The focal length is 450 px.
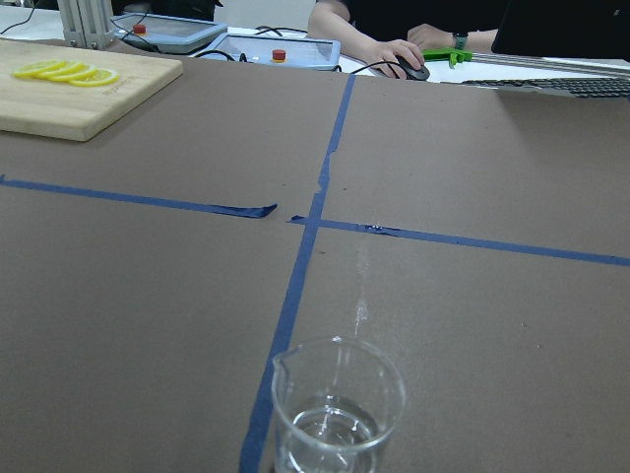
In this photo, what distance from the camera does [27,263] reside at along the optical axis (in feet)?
0.98

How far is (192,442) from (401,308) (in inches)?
5.70

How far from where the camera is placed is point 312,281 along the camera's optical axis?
30.5 centimetres

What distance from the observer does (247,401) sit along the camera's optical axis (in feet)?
0.75

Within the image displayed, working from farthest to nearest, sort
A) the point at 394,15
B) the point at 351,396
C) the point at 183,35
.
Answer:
the point at 394,15
the point at 183,35
the point at 351,396

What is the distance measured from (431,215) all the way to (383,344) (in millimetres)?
153

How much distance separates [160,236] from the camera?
334mm

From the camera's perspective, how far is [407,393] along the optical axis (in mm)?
239

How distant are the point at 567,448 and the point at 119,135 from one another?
452mm

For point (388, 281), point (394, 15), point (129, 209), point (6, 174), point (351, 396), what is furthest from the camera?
point (394, 15)

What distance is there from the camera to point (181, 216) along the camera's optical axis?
0.36 m

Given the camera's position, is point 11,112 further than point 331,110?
No

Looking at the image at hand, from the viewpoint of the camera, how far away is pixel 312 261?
1.054ft

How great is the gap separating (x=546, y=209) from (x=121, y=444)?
0.37m

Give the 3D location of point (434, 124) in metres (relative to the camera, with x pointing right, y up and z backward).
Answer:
(0.142, 0.132, -0.544)

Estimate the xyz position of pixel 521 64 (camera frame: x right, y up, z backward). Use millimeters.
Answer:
(521, 433, -1154)

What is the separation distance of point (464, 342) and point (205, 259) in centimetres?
17.7

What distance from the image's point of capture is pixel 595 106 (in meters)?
0.63

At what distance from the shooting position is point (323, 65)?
37.57 inches

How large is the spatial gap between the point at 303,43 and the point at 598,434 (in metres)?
1.04

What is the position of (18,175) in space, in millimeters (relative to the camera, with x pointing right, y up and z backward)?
(-255, 51, -388)

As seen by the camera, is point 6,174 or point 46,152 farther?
point 46,152
